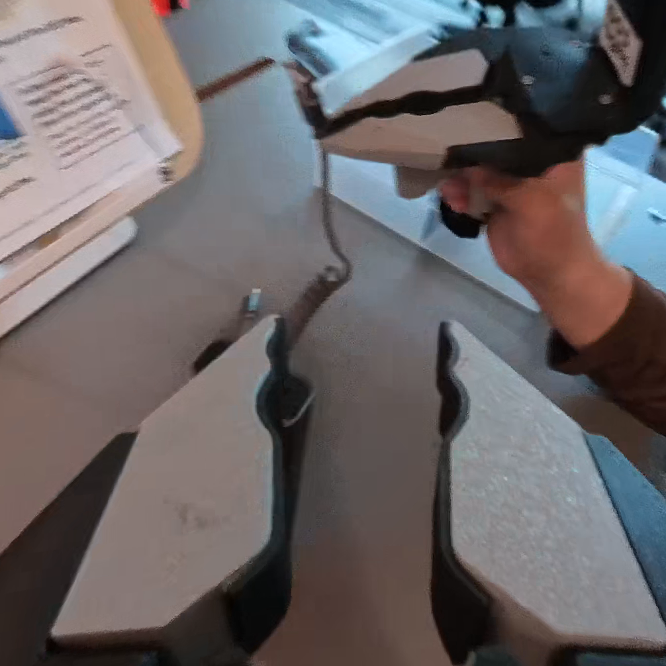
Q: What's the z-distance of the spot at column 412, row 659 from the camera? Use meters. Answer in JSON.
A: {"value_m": 0.305}
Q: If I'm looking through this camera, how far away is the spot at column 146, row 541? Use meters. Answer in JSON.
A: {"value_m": 0.073}
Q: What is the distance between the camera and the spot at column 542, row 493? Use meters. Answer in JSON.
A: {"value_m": 0.078}
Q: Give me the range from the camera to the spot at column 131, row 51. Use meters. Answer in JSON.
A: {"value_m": 0.410}
